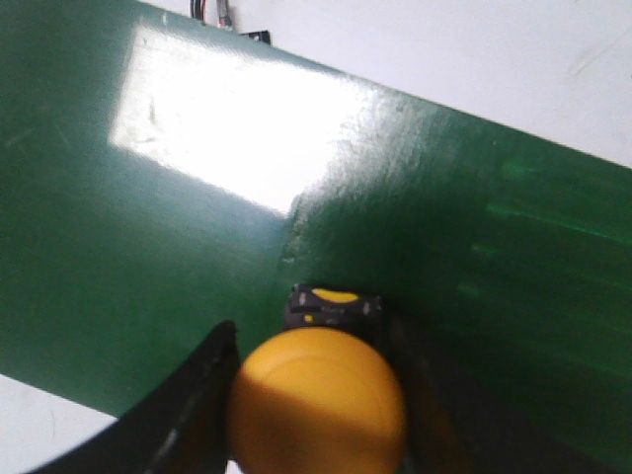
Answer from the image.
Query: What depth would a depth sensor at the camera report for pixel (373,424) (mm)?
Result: 93 mm
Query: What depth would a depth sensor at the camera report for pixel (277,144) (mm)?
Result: 176 mm
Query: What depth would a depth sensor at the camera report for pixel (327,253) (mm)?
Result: 177 mm
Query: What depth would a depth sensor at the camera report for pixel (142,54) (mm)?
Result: 178 mm
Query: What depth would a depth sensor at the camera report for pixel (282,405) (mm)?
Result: 93 mm
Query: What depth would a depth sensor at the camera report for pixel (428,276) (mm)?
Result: 175 mm
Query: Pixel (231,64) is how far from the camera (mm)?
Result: 176 mm
